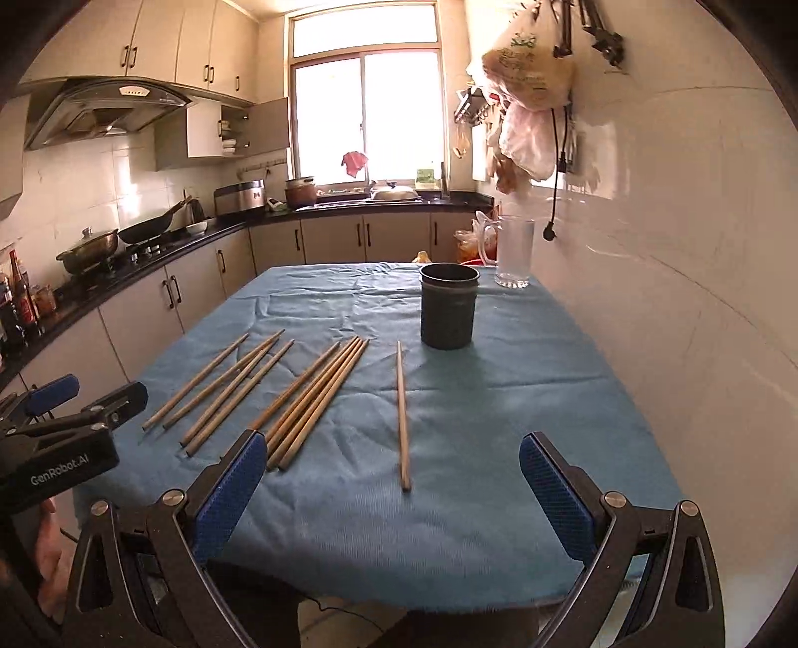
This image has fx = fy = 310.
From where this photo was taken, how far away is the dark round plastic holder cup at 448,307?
38.1 cm
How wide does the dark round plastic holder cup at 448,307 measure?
7.1 cm
